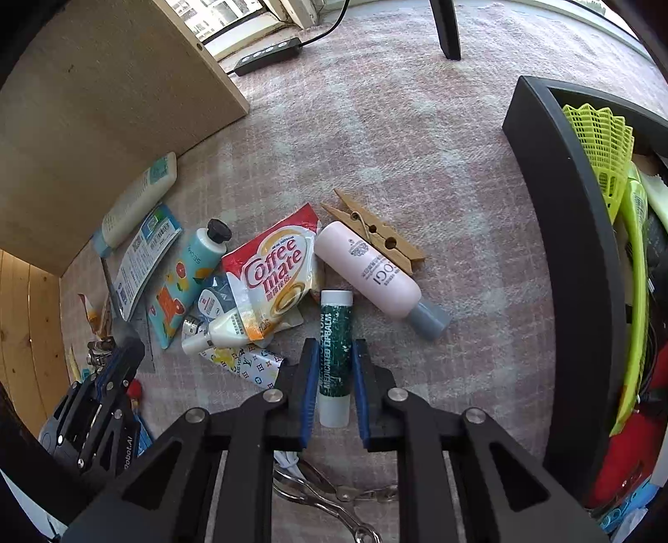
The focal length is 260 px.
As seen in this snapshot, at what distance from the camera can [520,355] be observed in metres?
0.101

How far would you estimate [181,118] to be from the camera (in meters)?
0.152

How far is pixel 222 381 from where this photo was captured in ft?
0.486

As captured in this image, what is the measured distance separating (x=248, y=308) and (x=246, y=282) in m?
0.015

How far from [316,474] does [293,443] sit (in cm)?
8.2

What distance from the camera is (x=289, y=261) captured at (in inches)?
5.12

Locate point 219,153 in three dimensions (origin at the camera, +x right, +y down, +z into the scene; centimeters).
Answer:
(-9.0, -9.3, 17.3)

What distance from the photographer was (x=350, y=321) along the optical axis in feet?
0.392

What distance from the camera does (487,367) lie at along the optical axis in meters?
0.106

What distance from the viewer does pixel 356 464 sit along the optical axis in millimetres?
117

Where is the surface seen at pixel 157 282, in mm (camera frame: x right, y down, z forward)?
(-145, 8, 175)

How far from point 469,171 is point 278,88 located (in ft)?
0.516

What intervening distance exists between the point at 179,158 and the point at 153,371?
0.192m

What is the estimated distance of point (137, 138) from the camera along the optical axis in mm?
150

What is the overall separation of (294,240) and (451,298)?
0.279 ft

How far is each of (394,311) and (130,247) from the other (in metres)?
0.233

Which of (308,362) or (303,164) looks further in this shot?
(303,164)

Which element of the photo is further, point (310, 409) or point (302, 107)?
point (302, 107)

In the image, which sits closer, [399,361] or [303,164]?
[399,361]

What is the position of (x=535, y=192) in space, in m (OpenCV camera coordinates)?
(0.106, -0.042, 0.100)

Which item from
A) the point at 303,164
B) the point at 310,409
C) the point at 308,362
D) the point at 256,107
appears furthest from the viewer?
the point at 256,107

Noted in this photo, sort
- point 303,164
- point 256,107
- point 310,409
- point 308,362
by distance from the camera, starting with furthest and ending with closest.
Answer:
point 256,107 → point 303,164 → point 308,362 → point 310,409

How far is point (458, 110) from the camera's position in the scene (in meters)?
0.123
